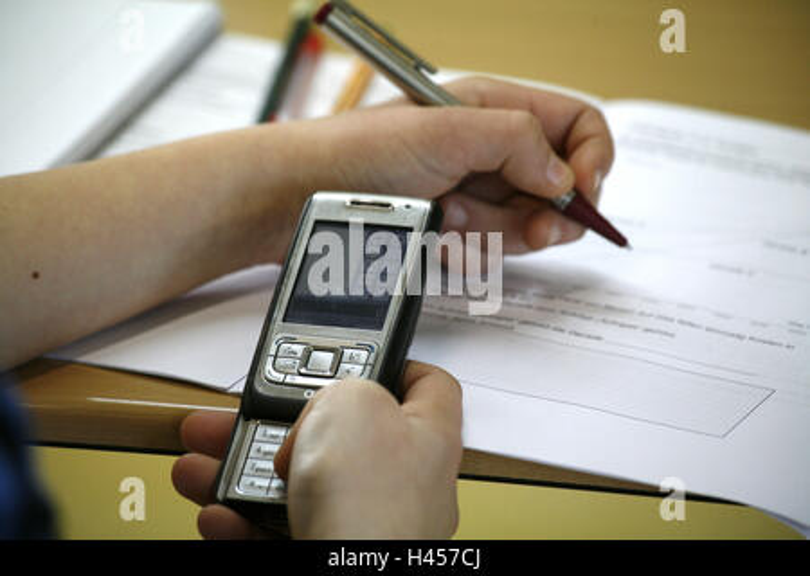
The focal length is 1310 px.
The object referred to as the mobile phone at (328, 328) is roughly 133 millimeters long.
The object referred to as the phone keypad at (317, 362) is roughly 40 millimeters long.
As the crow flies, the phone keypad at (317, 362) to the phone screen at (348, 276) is 44 millimeters.
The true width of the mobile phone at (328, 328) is 55 millimeters.
